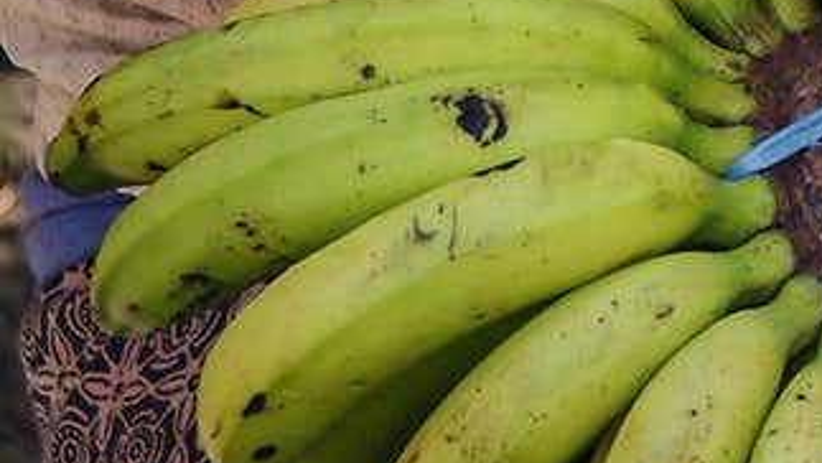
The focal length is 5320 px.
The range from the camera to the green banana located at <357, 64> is 45.6 inches.
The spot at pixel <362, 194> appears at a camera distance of 44.9 inches.
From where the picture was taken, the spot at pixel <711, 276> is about 44.5 inches away.
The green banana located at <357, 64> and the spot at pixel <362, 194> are 1.3 inches apart.
